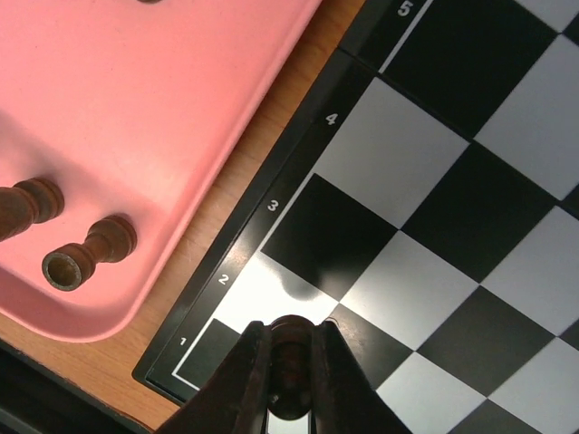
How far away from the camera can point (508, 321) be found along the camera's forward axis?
114mm

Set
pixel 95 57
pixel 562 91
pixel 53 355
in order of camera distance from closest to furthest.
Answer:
pixel 562 91 < pixel 95 57 < pixel 53 355

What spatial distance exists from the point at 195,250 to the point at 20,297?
0.076 m

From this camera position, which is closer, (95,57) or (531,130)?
(531,130)

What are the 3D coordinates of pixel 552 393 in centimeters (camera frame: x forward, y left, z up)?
(12.0, -8.9, -6.0)

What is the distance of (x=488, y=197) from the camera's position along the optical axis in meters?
0.103

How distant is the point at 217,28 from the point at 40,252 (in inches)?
4.42

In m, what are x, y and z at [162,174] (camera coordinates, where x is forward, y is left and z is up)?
(0.126, 0.045, 0.015)

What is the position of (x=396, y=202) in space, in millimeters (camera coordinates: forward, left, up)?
(107, -32, 4)

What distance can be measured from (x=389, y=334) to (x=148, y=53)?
0.404 ft

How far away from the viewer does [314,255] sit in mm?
115

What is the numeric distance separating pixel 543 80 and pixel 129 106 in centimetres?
12.5

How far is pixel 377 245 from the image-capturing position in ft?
0.366

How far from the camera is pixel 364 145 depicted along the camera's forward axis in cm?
10.3

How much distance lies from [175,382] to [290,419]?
73 mm

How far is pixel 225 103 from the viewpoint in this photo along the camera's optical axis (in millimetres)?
116

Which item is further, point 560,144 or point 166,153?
point 166,153

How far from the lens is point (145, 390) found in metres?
0.162

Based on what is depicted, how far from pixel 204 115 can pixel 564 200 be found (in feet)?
0.370

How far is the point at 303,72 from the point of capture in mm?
112

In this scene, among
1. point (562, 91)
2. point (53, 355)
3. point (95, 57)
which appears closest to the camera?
point (562, 91)

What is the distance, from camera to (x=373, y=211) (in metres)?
0.109

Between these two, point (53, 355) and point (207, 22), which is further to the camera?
point (53, 355)
